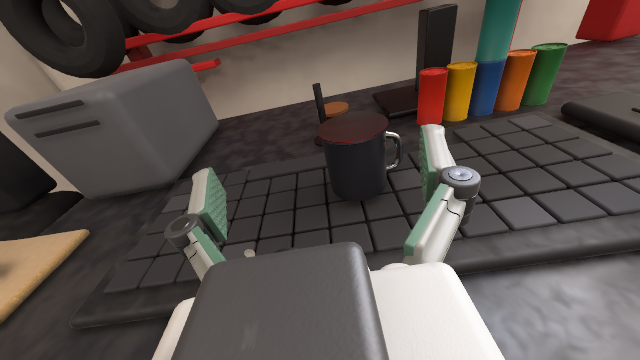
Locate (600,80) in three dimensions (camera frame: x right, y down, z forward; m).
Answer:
(0.700, -0.248, 0.570)

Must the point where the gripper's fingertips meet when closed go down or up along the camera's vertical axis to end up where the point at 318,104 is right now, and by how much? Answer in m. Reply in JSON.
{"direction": "up", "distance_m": 0.162}

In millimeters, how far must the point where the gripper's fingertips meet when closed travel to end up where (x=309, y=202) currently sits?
222

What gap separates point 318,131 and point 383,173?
112 mm

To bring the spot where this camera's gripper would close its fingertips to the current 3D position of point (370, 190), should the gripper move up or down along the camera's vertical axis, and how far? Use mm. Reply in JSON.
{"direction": "down", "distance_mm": 28}

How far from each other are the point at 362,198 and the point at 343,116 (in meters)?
0.127

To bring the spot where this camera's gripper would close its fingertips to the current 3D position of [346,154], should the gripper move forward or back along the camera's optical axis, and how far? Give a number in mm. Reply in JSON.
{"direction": "forward", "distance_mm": 137}

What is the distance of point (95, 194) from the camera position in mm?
555

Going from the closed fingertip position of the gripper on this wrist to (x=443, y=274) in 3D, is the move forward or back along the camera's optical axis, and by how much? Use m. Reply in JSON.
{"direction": "back", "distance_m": 0.103}

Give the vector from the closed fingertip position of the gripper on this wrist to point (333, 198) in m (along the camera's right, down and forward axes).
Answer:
(0.025, 0.043, 0.212)

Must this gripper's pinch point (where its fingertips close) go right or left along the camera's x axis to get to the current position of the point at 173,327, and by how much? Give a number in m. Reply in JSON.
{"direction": "left", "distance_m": 0.034}

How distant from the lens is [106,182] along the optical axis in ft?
1.757

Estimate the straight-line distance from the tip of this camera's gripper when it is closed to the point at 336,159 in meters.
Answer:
0.153

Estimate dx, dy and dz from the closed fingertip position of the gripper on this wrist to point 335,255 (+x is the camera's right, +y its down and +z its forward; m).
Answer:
(0.006, 0.026, -0.117)

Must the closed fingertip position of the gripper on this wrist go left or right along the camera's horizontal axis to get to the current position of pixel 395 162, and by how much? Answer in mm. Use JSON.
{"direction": "right", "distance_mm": 120}

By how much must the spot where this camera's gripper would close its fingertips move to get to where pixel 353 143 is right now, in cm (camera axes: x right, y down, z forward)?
(4.4, -3.2, 12.1)

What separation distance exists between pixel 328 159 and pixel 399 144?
106 millimetres

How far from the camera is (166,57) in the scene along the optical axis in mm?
1424

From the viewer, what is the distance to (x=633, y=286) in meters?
0.226

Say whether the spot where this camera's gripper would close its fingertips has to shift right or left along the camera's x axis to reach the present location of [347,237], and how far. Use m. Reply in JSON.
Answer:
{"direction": "right", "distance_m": 0.040}
